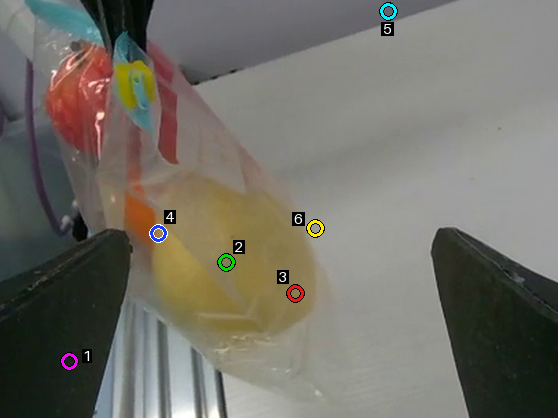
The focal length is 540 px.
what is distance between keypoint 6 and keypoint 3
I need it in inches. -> roughly 11.6 inches
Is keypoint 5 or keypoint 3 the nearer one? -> Should be keypoint 3.
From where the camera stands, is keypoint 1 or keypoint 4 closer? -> Keypoint 1 is closer to the camera.
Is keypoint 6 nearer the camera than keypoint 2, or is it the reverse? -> Closer: keypoint 2
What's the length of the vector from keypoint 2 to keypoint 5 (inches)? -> approx 29.1 inches
